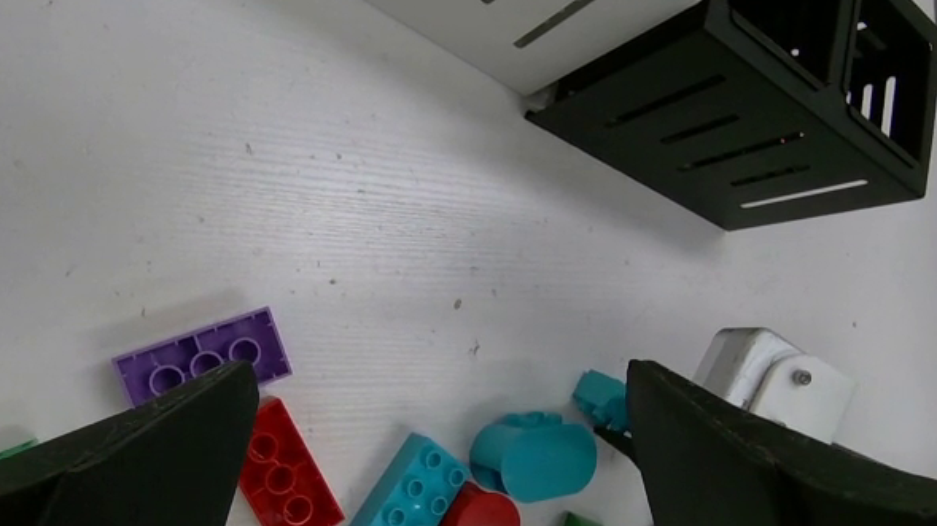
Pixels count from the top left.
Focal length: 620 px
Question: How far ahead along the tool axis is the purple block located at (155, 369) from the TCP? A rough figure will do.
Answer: 5 centimeters

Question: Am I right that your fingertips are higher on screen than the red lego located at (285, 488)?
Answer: yes

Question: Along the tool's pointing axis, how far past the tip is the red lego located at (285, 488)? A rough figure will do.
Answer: 3 centimeters

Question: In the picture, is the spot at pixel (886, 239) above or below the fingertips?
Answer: above

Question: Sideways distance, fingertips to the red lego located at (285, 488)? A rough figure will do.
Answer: left: 7 centimeters

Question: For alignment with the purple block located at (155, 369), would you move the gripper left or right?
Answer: left

